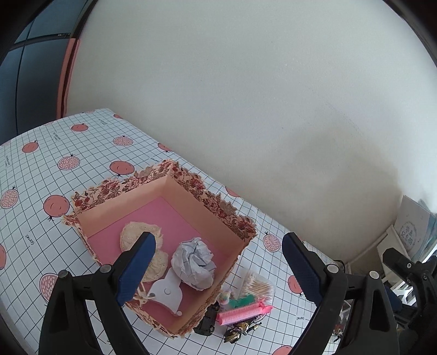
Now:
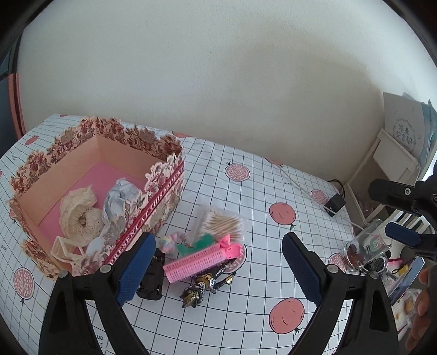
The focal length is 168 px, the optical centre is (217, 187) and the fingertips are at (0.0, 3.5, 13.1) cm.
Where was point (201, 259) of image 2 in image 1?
[246, 312]
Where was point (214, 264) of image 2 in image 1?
[252, 316]
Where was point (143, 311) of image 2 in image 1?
[190, 341]
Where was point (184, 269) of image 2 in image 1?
[235, 317]
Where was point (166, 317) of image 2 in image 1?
[206, 347]
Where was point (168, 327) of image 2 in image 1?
[206, 354]
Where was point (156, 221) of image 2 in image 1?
[222, 282]
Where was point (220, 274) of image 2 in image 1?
[252, 322]
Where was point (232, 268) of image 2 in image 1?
[259, 319]
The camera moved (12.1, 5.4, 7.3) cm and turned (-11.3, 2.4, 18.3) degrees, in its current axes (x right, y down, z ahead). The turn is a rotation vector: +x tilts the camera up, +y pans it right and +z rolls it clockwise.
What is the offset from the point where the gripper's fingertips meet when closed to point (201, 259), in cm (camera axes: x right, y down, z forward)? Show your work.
In image 1: (246, 312)
Lens distortion: too large to triangulate
Depth by eye ~ 19.8 cm
Right of the camera ~ -2.1 cm
Down from the camera ~ 9.1 cm
Offset = (right, down, depth) - fingertips = (-2.1, 9.1, 19.8) - (0.0, 3.5, 13.1) = (-2.1, 5.6, 6.7) cm
Between the fingers? no
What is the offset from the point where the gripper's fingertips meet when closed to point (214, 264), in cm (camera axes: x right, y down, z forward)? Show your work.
In image 1: (252, 316)
Lens distortion: too large to triangulate
Depth by eye ~ 20.5 cm
Right of the camera ~ -0.4 cm
Down from the camera ~ 10.1 cm
Offset = (right, down, depth) - fingertips = (-0.4, 10.1, 20.5) - (0.0, 3.5, 13.1) = (-0.4, 6.6, 7.4) cm
Between the fingers? no
